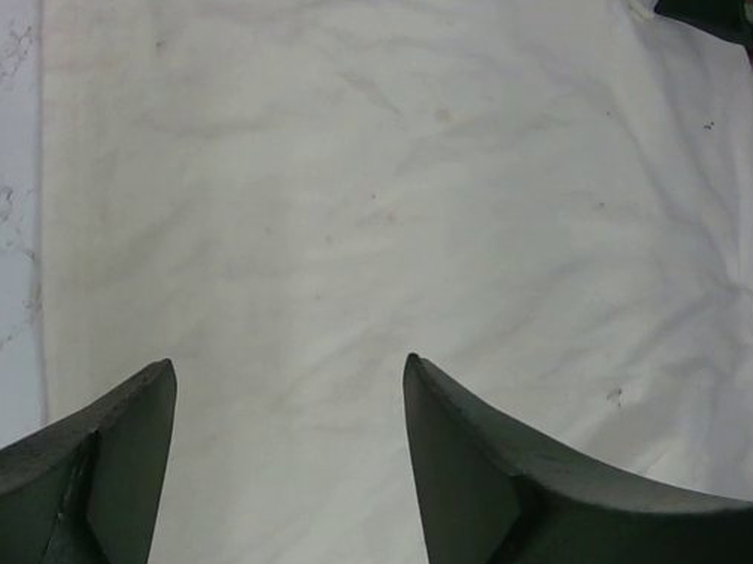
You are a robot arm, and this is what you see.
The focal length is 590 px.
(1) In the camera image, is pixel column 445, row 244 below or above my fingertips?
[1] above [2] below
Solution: 1
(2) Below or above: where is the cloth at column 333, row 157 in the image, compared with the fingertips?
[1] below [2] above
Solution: 2
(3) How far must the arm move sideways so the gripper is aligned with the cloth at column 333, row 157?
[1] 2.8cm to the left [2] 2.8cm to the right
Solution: 2
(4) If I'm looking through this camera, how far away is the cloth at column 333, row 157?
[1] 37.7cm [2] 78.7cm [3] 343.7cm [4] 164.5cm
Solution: 1
